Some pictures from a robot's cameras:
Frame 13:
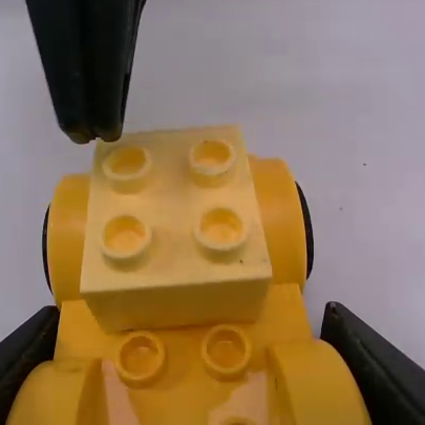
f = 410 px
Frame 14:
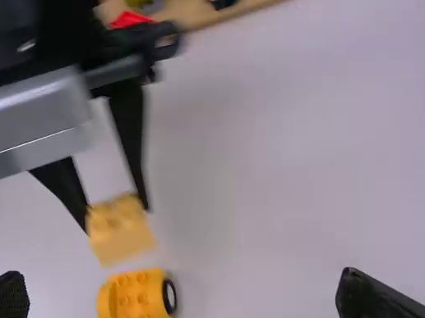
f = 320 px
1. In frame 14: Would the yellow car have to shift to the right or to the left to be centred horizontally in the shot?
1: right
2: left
1: right
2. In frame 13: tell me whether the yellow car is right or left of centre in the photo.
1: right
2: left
1: right
